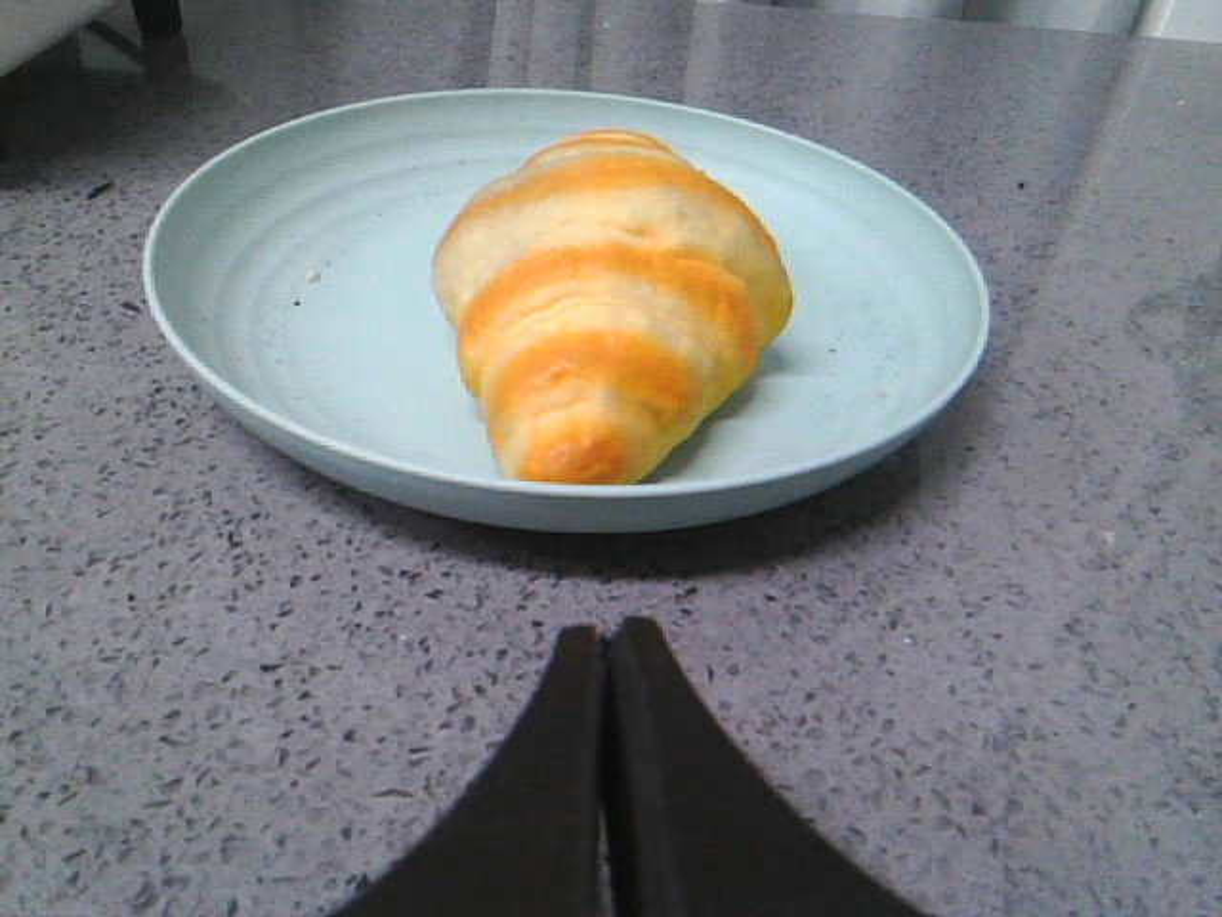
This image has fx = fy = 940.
Operator: If this photo were flipped top-to-bottom, on which side would the pale green plate located at 251,287 appear, right or left?
Robot: left
Operator: To move the pale green plate located at 251,287 to the centre of the picture, should it be slid left or right?
Robot: right
